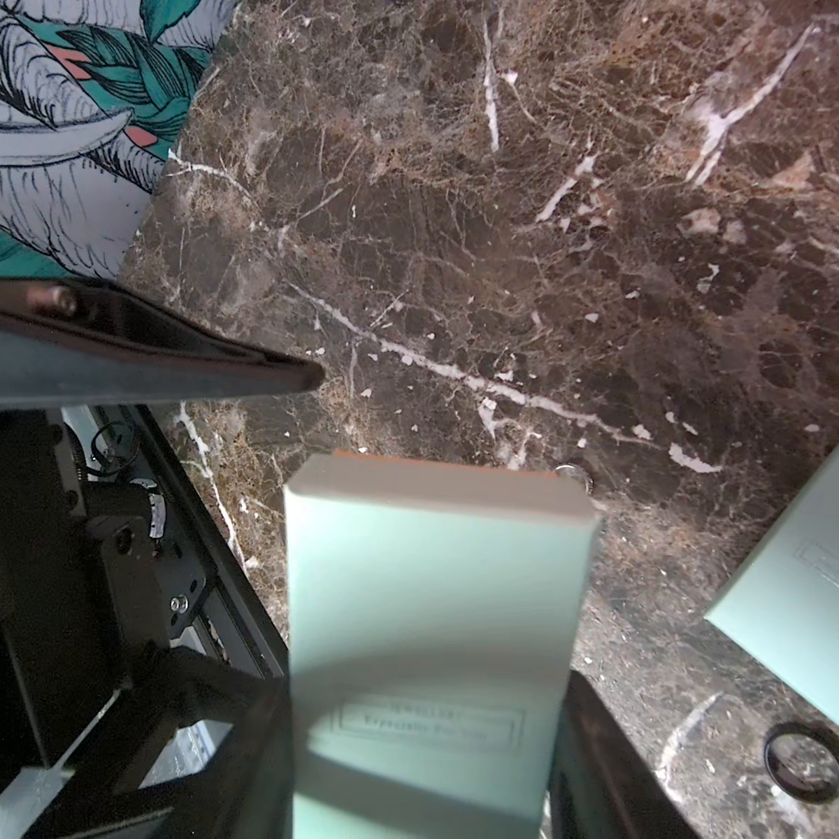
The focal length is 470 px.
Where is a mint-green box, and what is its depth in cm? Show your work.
Position in the image: (441, 557)
Endpoints: (290, 646), (572, 646)
Apparent span = 572 − 290 = 282 px
Physical span ≈ 4.9 cm
Distance from the camera = focal length × physical span / apparent span = 470 × 4.9 / 282 = 8.2 cm
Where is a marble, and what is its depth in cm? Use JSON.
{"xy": [655, 240], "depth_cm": 22.7}
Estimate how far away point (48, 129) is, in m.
0.474
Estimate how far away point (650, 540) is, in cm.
21.4
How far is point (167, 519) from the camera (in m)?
0.403
